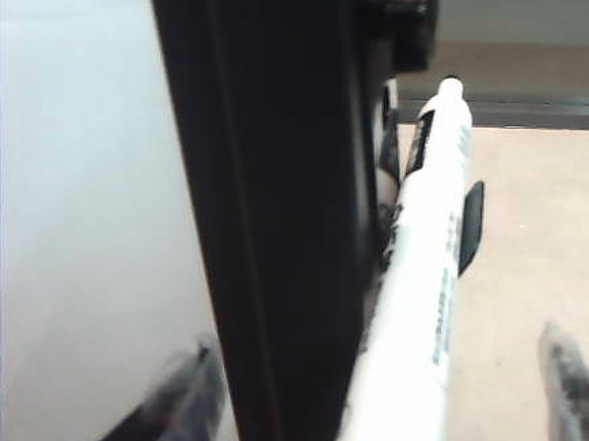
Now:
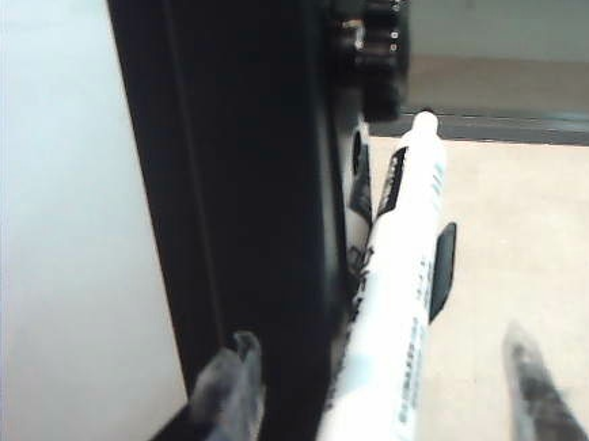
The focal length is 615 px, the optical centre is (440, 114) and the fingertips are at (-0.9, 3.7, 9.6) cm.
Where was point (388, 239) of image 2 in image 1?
[417, 195]
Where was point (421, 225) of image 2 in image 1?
[448, 183]
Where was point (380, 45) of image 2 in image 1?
out of view
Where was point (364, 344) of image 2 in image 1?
[396, 292]
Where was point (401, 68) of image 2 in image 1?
[430, 17]
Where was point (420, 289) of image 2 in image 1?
[449, 242]
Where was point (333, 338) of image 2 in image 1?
[365, 291]
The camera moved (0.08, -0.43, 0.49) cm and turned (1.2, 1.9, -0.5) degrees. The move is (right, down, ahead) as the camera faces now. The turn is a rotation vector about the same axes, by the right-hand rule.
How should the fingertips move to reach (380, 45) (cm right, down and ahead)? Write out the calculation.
In image 1: out of view, so can't triangulate
Depth ≈ 9.4 cm
Right of the camera = (x − centre x) × depth / focal length = (380 − 440) × 9.4 / 615 = -0.9 cm
Down from the camera = (y − centre y) × depth / focal length = (45 − 114) × 9.4 / 615 = -1.1 cm
Offset = (right, down, depth) − fingertips = (-0.9, -1.1, 9.4) − (-0.9, 3.7, 9.6) = (0.0, -4.8, -0.2) cm
Between the fingers? no
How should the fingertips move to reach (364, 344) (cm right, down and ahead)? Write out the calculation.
In image 1: (396, 292)
Lens distortion: small
Corrected for the turn = (396, 292) rotated by (-1.2, -1.9, 0.5) degrees = (373, 306)
Disparity in y = 306 − 344 = -38 px
Pixels from centre = 306 − 114 = 192 px
Depth = (focal length × move down − pixels from centre × move ahead) / disparity = (615 × (-0.43) − 192 × 0.49) / (-38) = (-264.45 − 94.08) / (-38) = -358.53 / (-38) = 9.4 cm
Right of the camera = (x − centre x) × depth / focal length = (364 − 440) × 9.4 / 615 = -1.2 cm
Down from the camera = (y − centre y) × depth / focal length = (344 − 114) × 9.4 / 615 = 3.5 cm
Offset = (right, down, depth) − fingertips = (-1.2, 3.5, 9.4) − (-0.9, 3.7, 9.6) = (-0.3, -0.2, -0.2) cm
Between the fingers? yes
